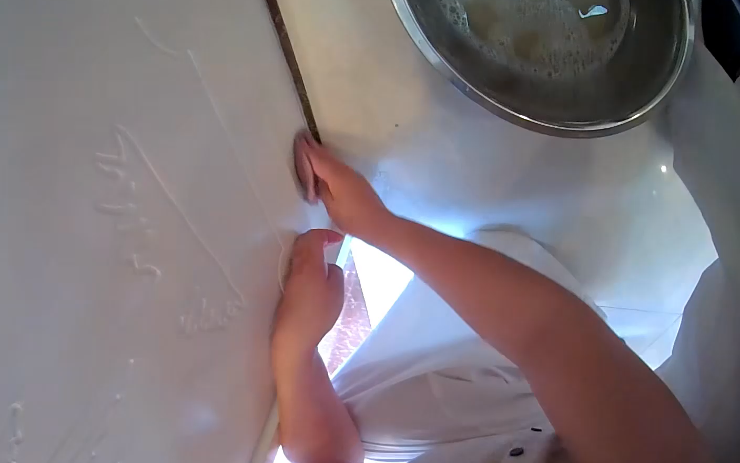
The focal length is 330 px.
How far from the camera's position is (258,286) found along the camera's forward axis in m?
0.293

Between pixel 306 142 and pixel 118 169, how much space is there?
26.8cm

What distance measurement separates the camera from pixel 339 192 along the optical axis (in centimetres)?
36.4

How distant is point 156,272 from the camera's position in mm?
172

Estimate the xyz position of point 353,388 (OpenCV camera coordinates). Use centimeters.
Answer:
(-1.7, 19.7, 37.6)

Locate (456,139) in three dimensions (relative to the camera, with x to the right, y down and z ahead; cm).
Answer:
(11.1, -11.5, 38.7)

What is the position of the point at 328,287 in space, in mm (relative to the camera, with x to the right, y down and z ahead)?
(-40, 55, 310)

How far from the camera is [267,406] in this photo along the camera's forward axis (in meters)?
0.309

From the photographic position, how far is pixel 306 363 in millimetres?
296

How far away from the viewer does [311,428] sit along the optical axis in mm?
294

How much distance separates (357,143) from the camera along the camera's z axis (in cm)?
41.4

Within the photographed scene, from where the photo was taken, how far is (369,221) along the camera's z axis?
0.355 meters

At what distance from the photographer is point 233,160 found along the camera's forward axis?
0.245 m
